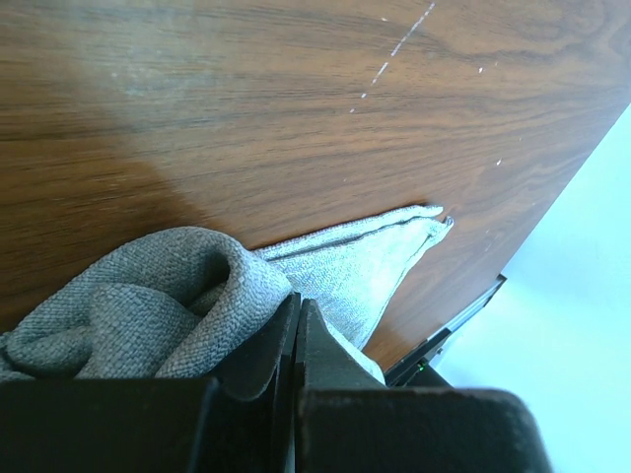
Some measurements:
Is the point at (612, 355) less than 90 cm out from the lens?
Yes
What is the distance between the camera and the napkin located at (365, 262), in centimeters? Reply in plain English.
Along the camera's viewing axis, the napkin located at (365, 262) is 18.0 cm out.
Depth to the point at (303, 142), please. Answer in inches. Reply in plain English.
In camera coordinates, the point at (303, 142) has a depth of 4.2 in.
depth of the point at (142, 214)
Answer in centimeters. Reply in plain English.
The distance from the camera to the point at (142, 214) is 8.4 cm.
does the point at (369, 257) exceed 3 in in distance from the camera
Yes
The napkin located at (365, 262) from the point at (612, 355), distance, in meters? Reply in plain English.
The direct distance between the napkin located at (365, 262) and the point at (612, 355) works out to 0.627 m.
